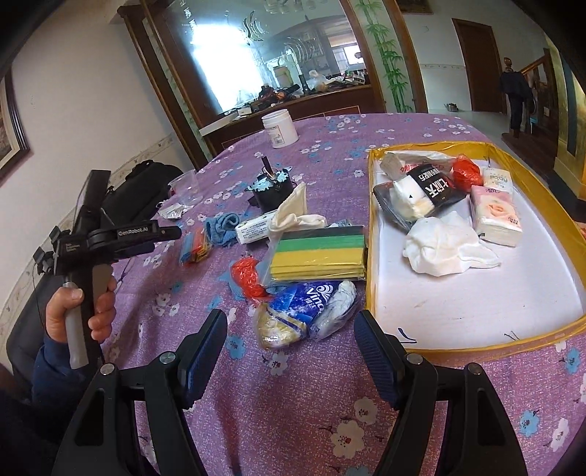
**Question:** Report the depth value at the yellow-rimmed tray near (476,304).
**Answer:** approx. 13.0 centimeters

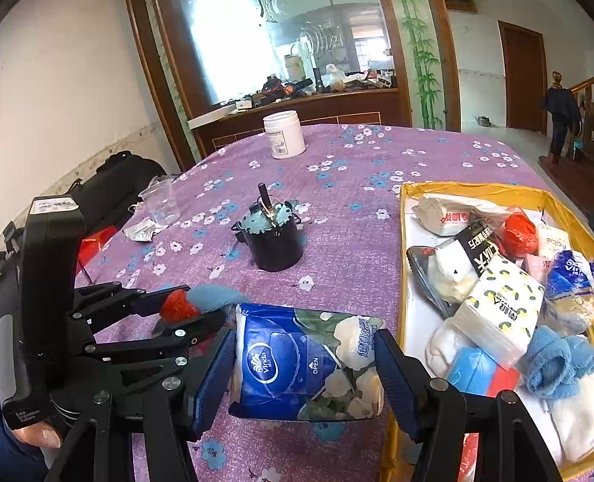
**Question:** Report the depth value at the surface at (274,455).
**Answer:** approx. 12.6 centimeters

